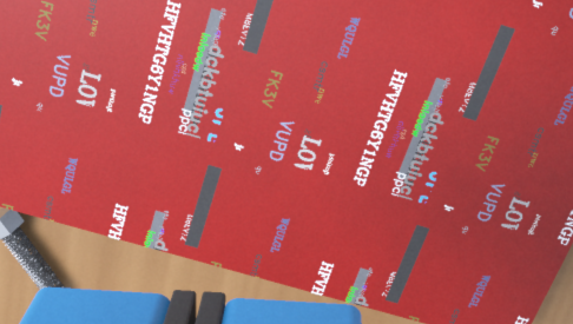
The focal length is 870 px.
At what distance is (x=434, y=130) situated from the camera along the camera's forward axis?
0.201 metres

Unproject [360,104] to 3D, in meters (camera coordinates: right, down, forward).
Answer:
(0.017, -0.013, 0.199)

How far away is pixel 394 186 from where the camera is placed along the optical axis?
20.8cm

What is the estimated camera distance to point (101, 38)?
195 mm

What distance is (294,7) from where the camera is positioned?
0.624 feet

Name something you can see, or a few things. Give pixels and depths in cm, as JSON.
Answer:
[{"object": "book", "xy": [263, 59], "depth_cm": 19.6}, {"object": "bolt", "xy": [20, 246], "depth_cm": 23.2}]

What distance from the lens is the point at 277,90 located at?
0.651ft

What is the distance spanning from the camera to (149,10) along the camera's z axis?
192mm

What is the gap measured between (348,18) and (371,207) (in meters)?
0.048

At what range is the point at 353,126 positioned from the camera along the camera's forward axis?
7.94 inches

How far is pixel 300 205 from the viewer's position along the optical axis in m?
0.211

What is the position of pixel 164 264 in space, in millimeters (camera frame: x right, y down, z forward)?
(-34, 28, 240)
